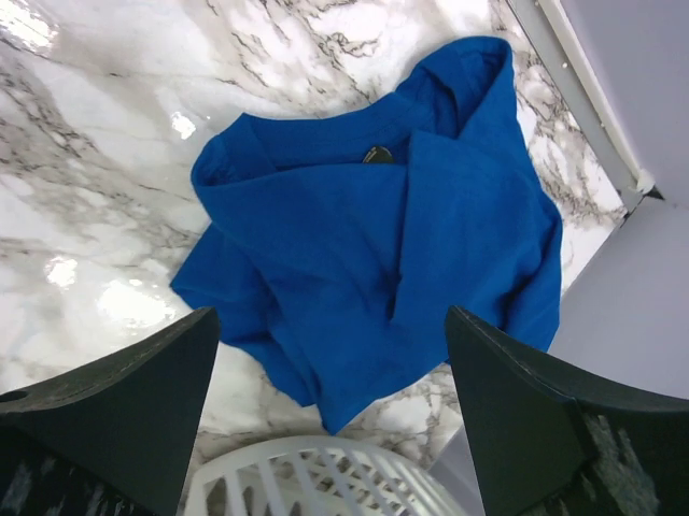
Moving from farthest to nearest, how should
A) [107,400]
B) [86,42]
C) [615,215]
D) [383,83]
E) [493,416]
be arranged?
1. [615,215]
2. [383,83]
3. [86,42]
4. [493,416]
5. [107,400]

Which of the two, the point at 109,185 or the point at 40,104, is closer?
the point at 40,104

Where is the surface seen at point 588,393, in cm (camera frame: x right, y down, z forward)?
(4.1, 2.3, 7.2)

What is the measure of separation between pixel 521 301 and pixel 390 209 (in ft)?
0.342

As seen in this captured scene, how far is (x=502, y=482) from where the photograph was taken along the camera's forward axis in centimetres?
9.8

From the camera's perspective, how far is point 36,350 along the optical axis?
0.728ft

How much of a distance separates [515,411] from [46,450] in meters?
0.087

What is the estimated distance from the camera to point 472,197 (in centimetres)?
23.3

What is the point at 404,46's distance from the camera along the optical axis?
0.816 feet

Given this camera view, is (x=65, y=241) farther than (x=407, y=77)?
No

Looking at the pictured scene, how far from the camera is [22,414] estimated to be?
0.200 feet

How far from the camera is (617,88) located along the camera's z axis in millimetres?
328

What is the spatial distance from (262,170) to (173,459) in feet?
0.436

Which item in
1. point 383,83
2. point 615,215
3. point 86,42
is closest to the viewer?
point 86,42

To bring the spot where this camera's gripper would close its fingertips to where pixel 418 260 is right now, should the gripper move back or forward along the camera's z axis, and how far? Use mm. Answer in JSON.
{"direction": "forward", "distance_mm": 74}

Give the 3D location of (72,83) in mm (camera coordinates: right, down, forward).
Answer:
(-125, -81, 190)

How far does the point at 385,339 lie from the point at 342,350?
0.032 metres

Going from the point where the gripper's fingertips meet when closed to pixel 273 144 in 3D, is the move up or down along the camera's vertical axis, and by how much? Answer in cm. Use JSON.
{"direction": "up", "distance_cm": 7.8}

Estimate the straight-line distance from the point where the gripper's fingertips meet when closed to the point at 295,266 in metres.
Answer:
0.072

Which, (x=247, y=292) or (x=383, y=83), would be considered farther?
(x=383, y=83)

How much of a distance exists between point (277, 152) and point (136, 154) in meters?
0.071

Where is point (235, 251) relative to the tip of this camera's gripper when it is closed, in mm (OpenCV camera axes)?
(-53, -24, 72)

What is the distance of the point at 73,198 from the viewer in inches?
8.09

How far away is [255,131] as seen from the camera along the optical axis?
0.682ft

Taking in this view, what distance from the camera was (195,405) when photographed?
127 millimetres

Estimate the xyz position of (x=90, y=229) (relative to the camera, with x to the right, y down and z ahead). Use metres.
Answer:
(-0.130, -0.016, 0.213)
